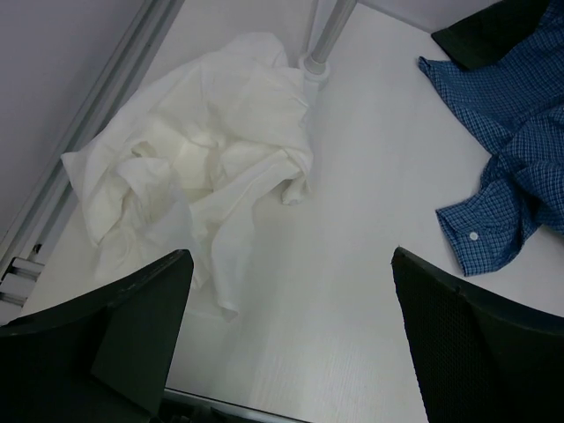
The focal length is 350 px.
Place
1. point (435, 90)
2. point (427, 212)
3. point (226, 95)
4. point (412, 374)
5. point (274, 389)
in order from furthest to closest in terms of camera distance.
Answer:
1. point (435, 90)
2. point (427, 212)
3. point (412, 374)
4. point (274, 389)
5. point (226, 95)

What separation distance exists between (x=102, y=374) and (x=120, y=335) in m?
0.01

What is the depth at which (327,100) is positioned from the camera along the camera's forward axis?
0.56 m

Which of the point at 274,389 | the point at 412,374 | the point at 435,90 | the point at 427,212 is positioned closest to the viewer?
the point at 274,389

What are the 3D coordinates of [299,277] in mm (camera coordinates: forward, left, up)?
(454, -17, -86)

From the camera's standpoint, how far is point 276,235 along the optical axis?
0.47m

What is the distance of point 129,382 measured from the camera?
3.73 inches

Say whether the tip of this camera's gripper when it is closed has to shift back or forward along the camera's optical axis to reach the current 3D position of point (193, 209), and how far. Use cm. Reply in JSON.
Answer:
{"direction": "forward", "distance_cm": 24.0}

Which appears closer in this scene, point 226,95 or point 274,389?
point 226,95

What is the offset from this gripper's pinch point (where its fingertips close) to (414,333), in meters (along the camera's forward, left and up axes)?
(-0.027, -0.045, -0.024)

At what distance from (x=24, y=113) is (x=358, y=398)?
0.51m

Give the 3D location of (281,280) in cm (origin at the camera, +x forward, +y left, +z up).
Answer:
(44.7, 0.6, -8.9)

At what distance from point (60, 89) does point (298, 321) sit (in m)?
0.42

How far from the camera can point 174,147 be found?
409 millimetres

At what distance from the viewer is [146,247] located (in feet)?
1.37

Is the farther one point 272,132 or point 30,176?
point 30,176

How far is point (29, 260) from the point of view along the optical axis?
0.40 meters

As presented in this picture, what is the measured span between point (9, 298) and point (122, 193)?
169 millimetres

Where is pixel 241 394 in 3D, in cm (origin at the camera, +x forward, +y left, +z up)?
(39.4, 5.2, -21.0)

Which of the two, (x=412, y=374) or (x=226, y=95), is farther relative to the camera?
(x=412, y=374)

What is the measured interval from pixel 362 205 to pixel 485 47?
17.77 inches

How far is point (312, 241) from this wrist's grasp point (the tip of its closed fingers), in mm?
328

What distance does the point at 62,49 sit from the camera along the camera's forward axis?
1.340ft

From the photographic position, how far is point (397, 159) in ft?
1.82

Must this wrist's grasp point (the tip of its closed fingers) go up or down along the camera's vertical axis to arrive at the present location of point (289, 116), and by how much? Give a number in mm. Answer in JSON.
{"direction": "up", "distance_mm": 126}

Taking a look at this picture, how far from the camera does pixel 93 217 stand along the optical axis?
1.327 feet

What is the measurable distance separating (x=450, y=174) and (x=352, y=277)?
10.23 inches
